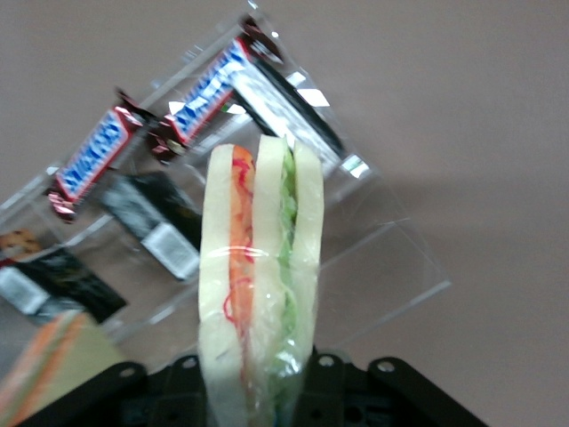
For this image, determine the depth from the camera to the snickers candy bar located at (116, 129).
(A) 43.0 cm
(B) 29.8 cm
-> (B) 29.8 cm
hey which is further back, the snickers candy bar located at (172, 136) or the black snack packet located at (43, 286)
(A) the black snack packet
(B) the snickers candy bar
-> (B) the snickers candy bar
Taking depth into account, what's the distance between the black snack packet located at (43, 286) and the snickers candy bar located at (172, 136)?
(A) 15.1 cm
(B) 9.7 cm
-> (A) 15.1 cm
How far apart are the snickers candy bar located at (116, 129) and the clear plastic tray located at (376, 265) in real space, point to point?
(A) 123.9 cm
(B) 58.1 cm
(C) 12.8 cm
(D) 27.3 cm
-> (D) 27.3 cm
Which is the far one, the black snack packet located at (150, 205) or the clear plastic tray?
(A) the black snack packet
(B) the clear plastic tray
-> (B) the clear plastic tray
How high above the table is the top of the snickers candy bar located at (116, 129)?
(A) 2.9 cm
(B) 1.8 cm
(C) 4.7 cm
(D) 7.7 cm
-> (C) 4.7 cm
